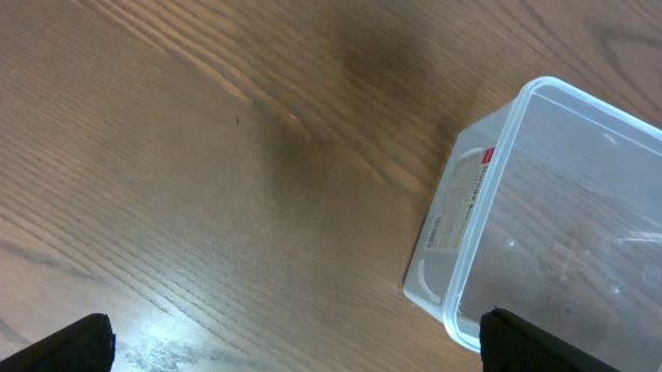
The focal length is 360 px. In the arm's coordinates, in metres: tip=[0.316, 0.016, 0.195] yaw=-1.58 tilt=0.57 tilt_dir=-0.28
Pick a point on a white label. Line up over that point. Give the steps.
White label: pixel (451, 223)
Going straight down, the gripper lands at: (264, 262)
Offset right in the picture ≈ 0.129 m
Offset up in the picture ≈ 0.033 m
Picture right, in the arm's axes = (cos(yaw), sin(yaw)) = (cos(-1.58), sin(-1.58)) = (-0.009, -1.000)
Picture up, in the arm's axes = (-sin(yaw), cos(yaw)) = (1.000, -0.009)
Move = offset right · picture right + offset up · picture up = 0.129 · (-0.009, -1.000) + 0.033 · (1.000, -0.009) = (0.032, -0.129) m
Target = tip + move = (0.316, 0.016) + (0.032, -0.129) = (0.348, -0.113) m
Distance to move = √(0.032² + (-0.129)²) = 0.133 m
Already lined up (within 0.02 m)? 0.133 ≥ 0.02, so no
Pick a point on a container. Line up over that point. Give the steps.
Container: pixel (540, 248)
Going straight down, the gripper lands at: (264, 262)
Offset right in the picture ≈ 0.258 m
Offset up in the picture ≈ 0.013 m
Picture right, in the arm's axes = (cos(yaw), sin(yaw)) = (cos(-1.58), sin(-1.58)) = (-0.009, -1.000)
Picture up, in the arm's axes = (-sin(yaw), cos(yaw)) = (1.000, -0.009)
Move = offset right · picture right + offset up · picture up = 0.258 · (-0.009, -1.000) + 0.013 · (1.000, -0.009) = (0.011, -0.258) m
Target = tip + move = (0.316, 0.016) + (0.011, -0.258) = (0.327, -0.242) m
Distance to move = √(0.011² + (-0.258)²) = 0.258 m
Already lined up (within 0.02 m)? 0.258 ≥ 0.02, so no
